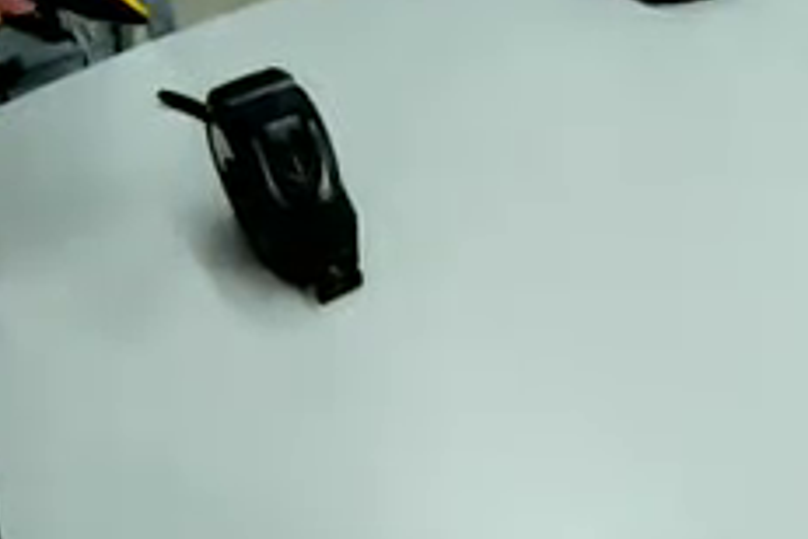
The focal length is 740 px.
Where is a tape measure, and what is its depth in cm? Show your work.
Location: (281, 180)
Endpoints: (228, 86), (350, 290)
Span in pixels = sqrt((350 - 228)**2 + (290 - 86)**2) = 238 px
Actual span ~ 11.0 cm
Distance = focal length * actual span / span in pixels = 740 * 11.0 / 238 = 34.2 cm
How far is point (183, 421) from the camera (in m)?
0.282
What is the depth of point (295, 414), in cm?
28.1
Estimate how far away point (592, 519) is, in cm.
23.1
